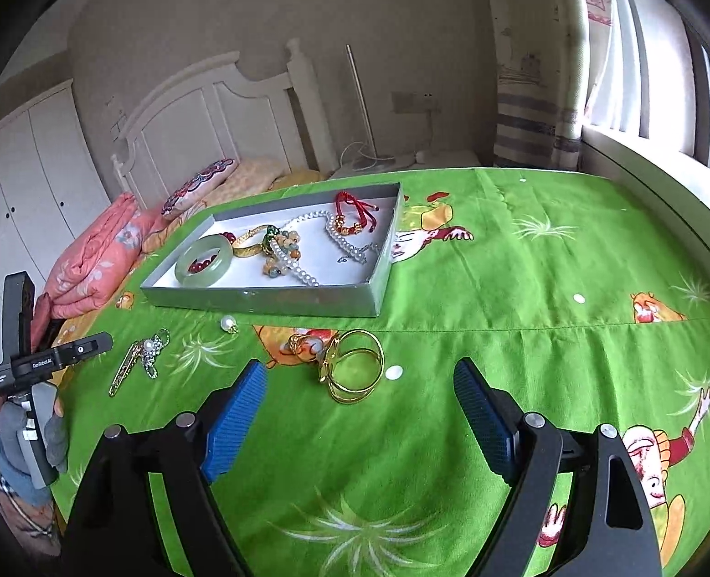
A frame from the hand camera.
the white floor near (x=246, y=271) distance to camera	0.280m
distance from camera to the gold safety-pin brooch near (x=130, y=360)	0.212m
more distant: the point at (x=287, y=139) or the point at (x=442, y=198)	the point at (x=287, y=139)
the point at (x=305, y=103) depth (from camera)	0.873m
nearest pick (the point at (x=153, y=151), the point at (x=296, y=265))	the point at (x=296, y=265)
